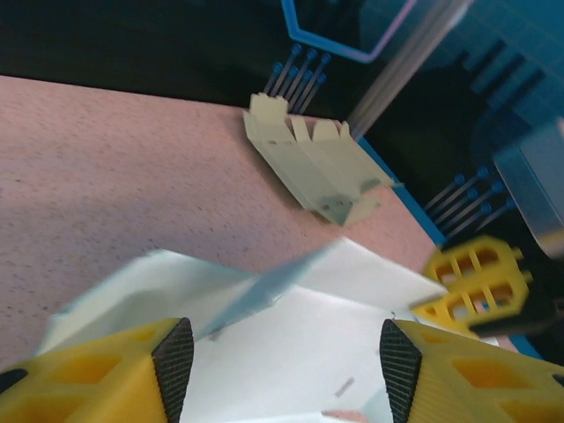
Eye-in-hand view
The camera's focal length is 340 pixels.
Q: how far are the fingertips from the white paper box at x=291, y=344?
Approx. 9.8 centimeters
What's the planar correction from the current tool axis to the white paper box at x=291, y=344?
Right 0.3 centimeters; down 7.4 centimeters
